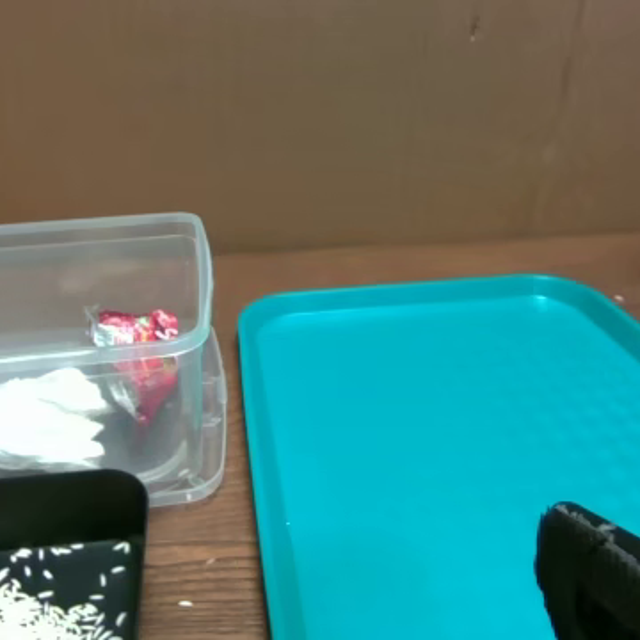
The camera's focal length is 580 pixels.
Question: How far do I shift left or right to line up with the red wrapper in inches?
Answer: 2.4 inches left

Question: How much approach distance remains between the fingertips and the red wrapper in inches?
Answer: approximately 6.7 inches

